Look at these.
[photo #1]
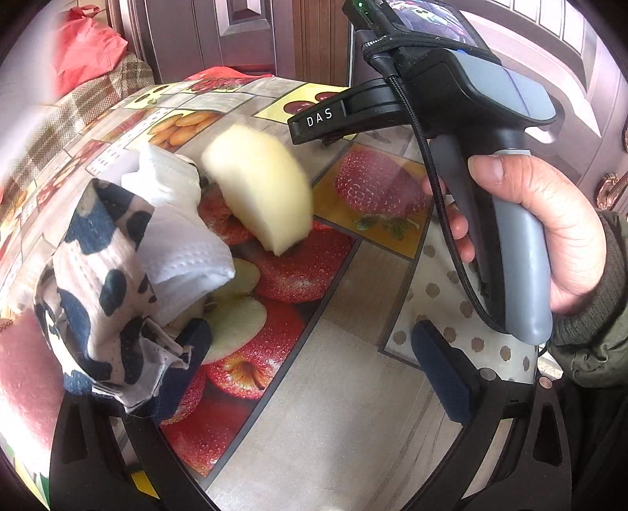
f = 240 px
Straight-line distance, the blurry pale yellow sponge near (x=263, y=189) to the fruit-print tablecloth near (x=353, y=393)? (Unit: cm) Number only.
10.0
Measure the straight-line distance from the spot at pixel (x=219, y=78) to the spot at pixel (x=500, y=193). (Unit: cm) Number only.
47.4
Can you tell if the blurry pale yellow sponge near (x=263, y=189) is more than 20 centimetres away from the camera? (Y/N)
N.
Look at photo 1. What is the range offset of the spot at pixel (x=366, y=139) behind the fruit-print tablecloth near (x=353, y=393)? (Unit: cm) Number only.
10.7
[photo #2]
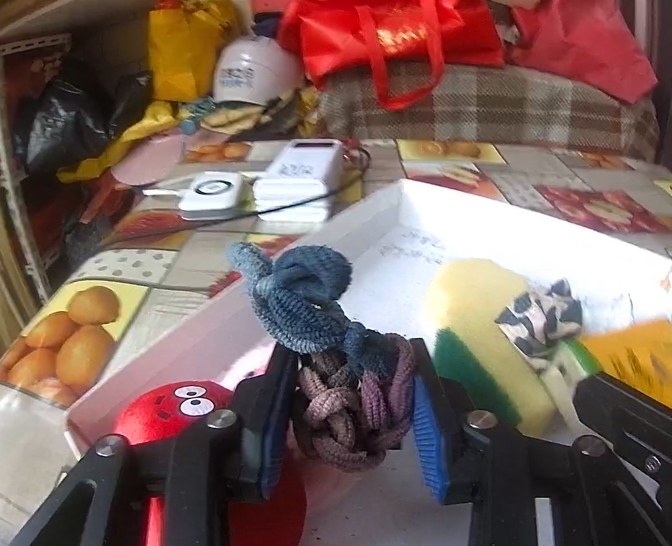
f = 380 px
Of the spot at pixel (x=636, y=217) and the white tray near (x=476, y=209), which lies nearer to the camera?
white tray near (x=476, y=209)
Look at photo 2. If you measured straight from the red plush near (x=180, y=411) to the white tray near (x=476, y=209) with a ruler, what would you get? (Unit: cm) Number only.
26.0
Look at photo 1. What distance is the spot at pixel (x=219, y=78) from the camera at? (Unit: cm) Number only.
33.8
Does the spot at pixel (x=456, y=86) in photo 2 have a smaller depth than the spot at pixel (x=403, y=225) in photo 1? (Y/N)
N.
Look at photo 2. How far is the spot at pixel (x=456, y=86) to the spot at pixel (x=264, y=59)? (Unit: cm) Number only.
39.8
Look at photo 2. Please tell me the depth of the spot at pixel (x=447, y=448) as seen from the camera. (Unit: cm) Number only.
7.1
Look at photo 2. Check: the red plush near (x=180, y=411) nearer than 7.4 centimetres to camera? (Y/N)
N.
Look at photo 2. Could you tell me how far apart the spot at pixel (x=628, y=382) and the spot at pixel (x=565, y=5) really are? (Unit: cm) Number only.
74.4
